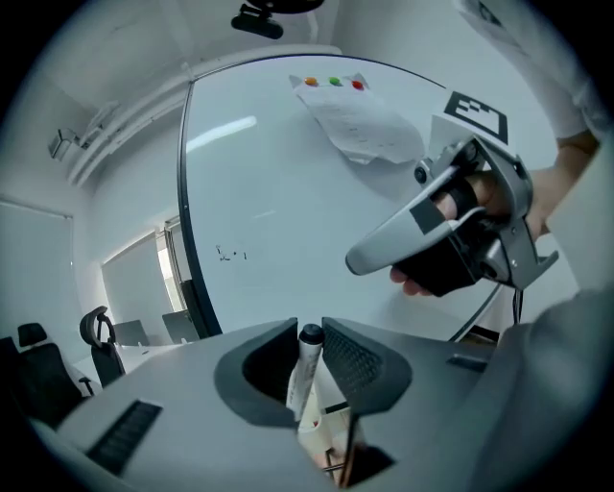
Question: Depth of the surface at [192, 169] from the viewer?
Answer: 19.3 cm

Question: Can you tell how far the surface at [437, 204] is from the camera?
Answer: 7.2 cm

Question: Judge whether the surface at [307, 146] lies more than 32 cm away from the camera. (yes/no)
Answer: No

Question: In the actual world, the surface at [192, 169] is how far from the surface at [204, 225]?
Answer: 10.9 cm

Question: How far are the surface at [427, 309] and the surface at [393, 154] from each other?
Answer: 29.2 cm

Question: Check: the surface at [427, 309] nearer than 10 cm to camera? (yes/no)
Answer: No

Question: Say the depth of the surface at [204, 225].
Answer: 19.2 cm

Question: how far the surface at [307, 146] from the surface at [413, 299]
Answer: 31.7 cm

